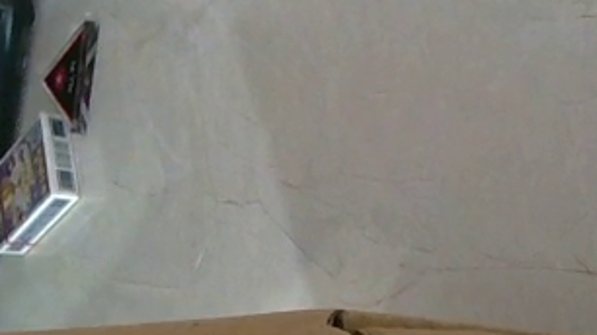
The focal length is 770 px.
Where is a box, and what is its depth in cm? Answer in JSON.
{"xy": [32, 184], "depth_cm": 47.9}
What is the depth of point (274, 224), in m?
0.340
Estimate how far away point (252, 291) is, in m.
0.348
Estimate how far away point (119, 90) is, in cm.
44.7
